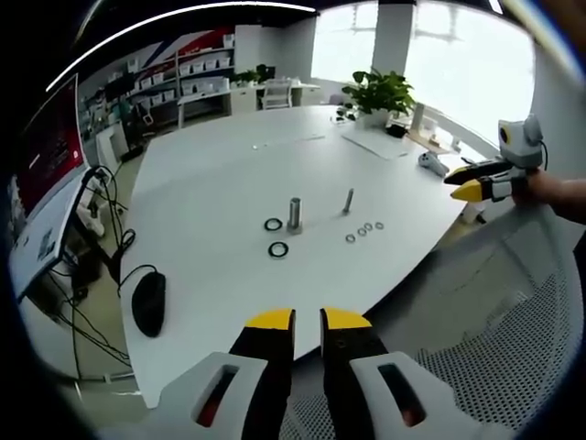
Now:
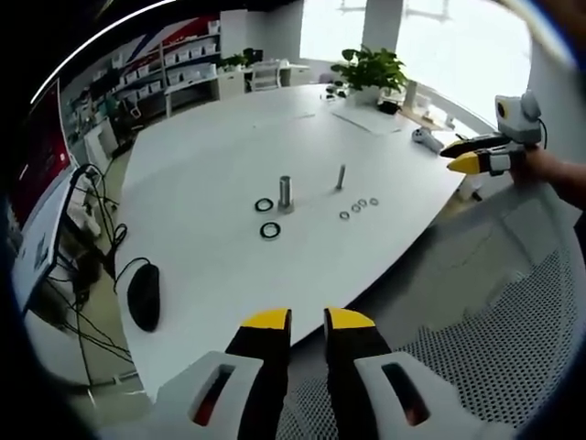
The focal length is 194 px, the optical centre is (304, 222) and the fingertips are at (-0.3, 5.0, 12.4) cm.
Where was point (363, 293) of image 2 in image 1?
[366, 313]
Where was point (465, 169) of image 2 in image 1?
[468, 197]
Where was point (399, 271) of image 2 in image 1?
[401, 294]
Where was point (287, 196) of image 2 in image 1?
[297, 218]
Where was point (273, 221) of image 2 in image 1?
[281, 241]
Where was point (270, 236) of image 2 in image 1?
[278, 255]
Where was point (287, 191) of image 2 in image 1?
[297, 212]
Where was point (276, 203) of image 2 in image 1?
[286, 224]
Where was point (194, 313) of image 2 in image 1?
[199, 323]
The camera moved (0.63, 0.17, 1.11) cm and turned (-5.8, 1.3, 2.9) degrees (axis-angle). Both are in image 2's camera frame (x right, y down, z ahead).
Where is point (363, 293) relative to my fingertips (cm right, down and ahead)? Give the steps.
In image 1: (366, 313)
Lens distortion: too large to triangulate
Depth ≈ 26.6 cm
Right of the camera ≈ 8.9 cm
Down from the camera ≈ 10.7 cm
From the fingertips = (right, down, depth) - fingertips = (8.9, 10.7, 26.6) - (-0.3, 5.0, 12.4) = (9.2, 5.7, 14.2) cm
Would the fingertips close on that exact spot? no
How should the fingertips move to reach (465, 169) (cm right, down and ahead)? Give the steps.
In image 1: (468, 197)
Lens distortion: too large to triangulate
Depth ≈ 18.1 cm
Right of the camera ≈ 21.1 cm
Down from the camera ≈ -6.9 cm
From the fingertips = (right, down, depth) - fingertips = (21.1, -6.9, 18.1) - (-0.3, 5.0, 12.4) = (21.4, -11.9, 5.7) cm
Would the fingertips close on that exact spot? no
